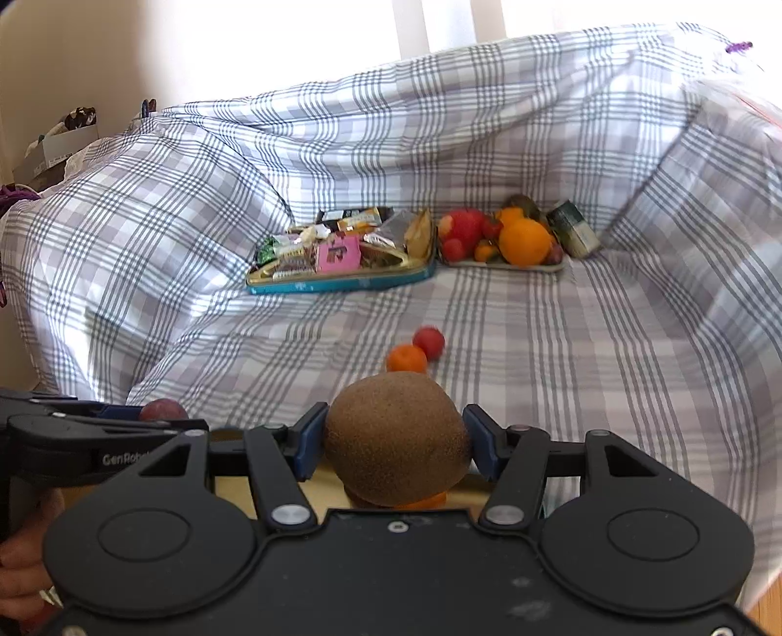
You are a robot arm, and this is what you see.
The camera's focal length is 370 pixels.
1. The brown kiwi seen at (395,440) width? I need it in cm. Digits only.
4.5
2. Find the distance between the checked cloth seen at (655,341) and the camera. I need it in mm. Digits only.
340
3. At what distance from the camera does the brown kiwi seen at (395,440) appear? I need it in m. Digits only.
0.106
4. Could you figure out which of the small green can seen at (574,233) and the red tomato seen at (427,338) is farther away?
small green can
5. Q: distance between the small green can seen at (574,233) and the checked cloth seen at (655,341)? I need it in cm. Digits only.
24.8
